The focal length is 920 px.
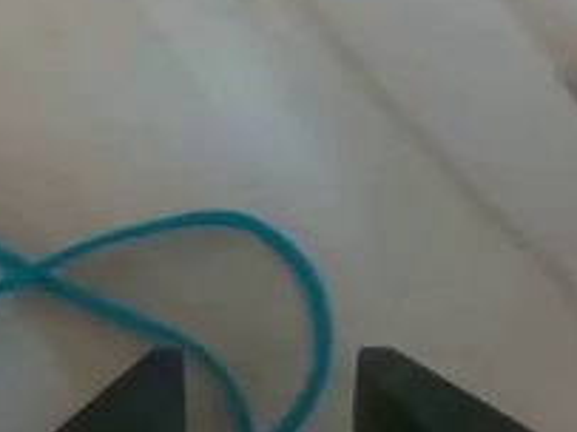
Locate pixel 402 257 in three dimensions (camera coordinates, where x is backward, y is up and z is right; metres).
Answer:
(-0.127, -0.006, 0.015)

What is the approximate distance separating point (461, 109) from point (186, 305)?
0.151 feet

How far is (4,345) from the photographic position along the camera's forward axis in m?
0.116

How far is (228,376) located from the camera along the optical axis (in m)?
0.121

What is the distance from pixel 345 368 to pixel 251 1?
0.051 m

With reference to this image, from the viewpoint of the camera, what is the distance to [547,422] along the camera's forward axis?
0.129m

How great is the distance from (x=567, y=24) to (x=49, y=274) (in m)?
0.079

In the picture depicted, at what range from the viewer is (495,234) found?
12.9 cm

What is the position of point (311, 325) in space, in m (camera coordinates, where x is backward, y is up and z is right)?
(-0.124, -0.015, 0.003)

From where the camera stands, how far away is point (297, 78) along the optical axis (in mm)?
125

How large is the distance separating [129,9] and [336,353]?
53 millimetres

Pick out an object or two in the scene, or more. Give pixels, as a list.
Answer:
- blue band (254, 405)

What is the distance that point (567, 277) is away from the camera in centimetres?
13.1

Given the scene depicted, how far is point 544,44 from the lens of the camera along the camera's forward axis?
0.433 feet

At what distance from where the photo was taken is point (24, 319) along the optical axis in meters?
0.117
